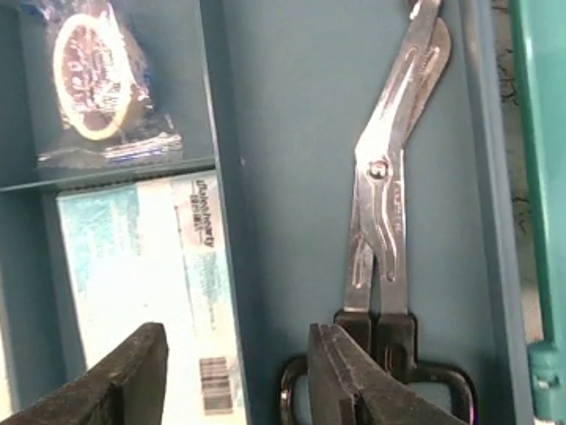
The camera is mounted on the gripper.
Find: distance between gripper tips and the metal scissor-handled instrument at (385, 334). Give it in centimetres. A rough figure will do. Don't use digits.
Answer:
six centimetres
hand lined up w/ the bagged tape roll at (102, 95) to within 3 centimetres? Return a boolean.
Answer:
false
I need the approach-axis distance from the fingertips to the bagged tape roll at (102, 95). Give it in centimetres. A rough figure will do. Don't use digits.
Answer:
eight centimetres
